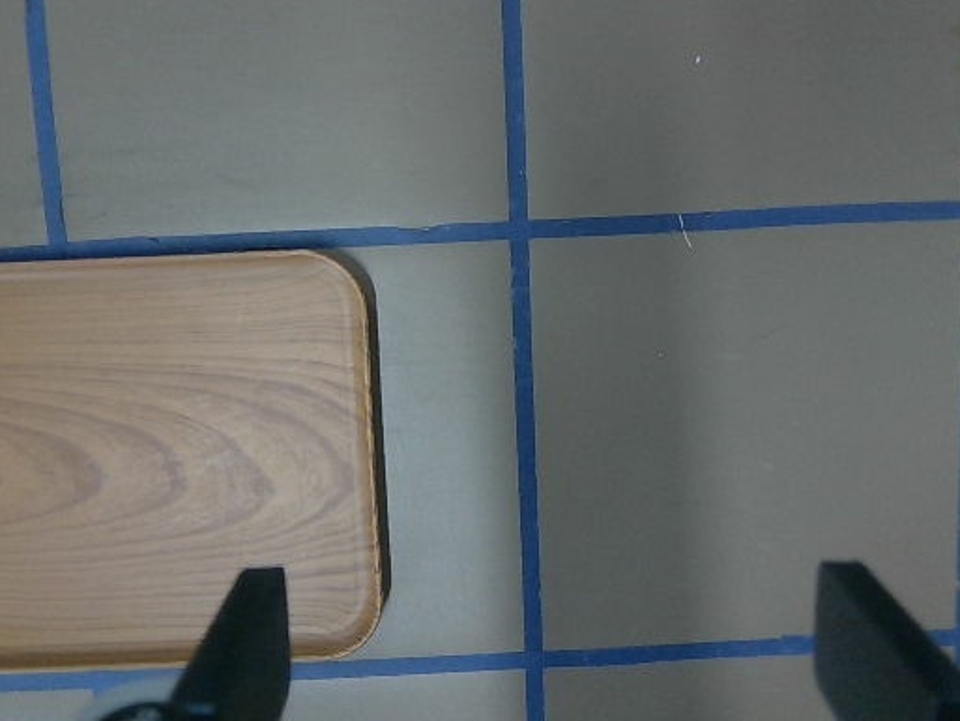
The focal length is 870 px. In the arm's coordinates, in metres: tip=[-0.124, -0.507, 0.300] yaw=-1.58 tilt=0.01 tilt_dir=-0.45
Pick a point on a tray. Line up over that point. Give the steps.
Tray: pixel (109, 435)
Where the gripper would land: (500, 326)
Gap right in the image ≈ -0.209 m
Gap up in the image ≈ -0.057 m
Image right, in the arm's axes = (cos(yaw), sin(yaw)) = (cos(-1.58), sin(-1.58)) = (-0.009, -1.000)
Image up, in the arm's axes = (-sin(yaw), cos(yaw)) = (1.000, -0.009)
Move = gap right × image right + gap up × image up = -0.209 × (-0.009, -1.000) + (-0.057) × (1.000, -0.009) = (-0.055, 0.210) m
Target = tip + move = (-0.124, -0.507) + (-0.055, 0.210) = (-0.179, -0.297) m
Distance to move = √((-0.055)² + 0.210²) = 0.217 m
Lined up before moving (within 0.02 m)? 0.217 ≥ 0.02, so no
